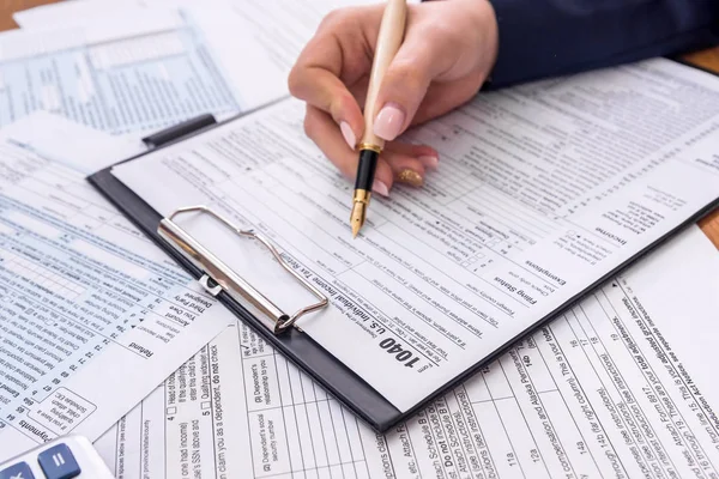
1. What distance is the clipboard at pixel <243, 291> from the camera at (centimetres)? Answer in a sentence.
The camera is 61.9 centimeters from the clipboard at pixel <243, 291>.
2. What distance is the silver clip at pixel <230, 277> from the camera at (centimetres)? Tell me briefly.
Estimated at 62.7 centimeters.
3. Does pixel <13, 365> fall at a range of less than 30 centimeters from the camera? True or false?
false
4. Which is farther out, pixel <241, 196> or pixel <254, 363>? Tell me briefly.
Probably pixel <241, 196>.
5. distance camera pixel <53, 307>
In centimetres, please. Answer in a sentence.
Pixel <53, 307> sits about 63.3 centimeters away.
